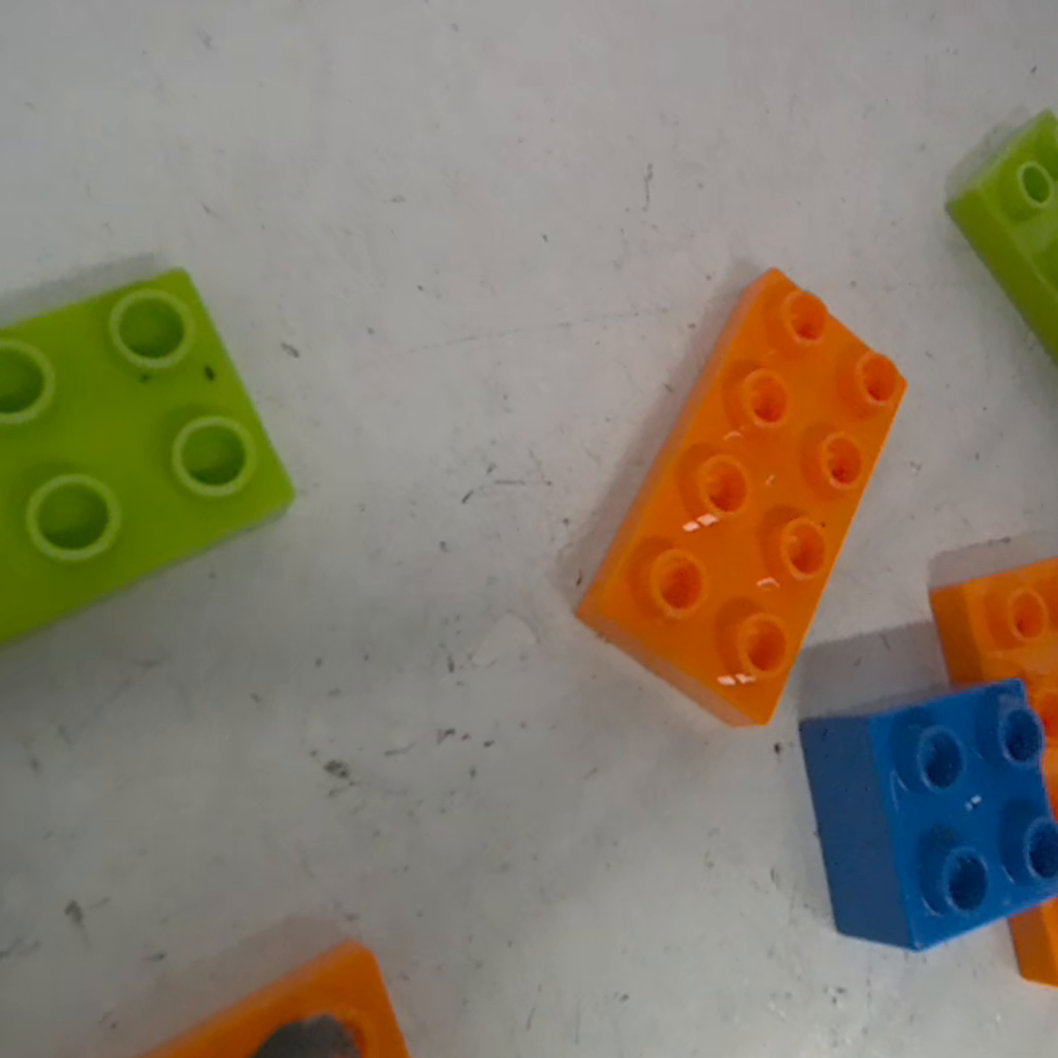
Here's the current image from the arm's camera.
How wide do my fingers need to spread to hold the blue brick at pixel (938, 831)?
about 35 mm
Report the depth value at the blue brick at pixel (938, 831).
about 159 mm
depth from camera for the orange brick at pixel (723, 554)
about 163 mm
